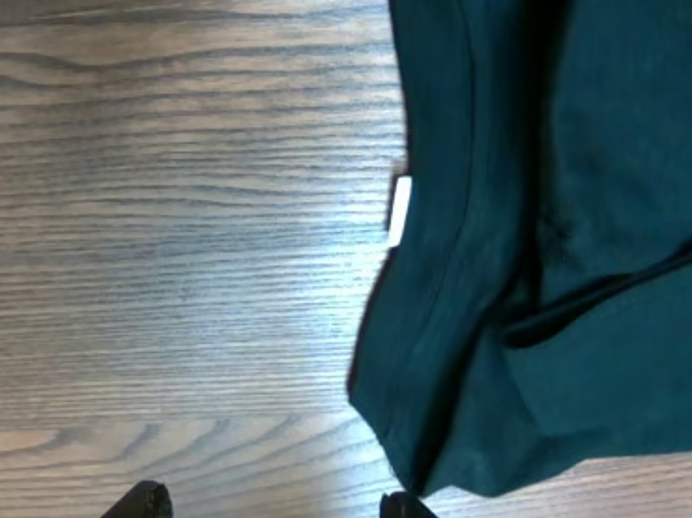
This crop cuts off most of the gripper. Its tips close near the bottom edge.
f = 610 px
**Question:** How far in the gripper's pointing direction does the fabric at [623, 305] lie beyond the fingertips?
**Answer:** 12.8 centimeters

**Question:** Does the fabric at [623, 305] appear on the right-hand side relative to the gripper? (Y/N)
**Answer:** Y

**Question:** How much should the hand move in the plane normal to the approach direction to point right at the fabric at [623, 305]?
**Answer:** right 12.7 centimeters, down 2.8 centimeters

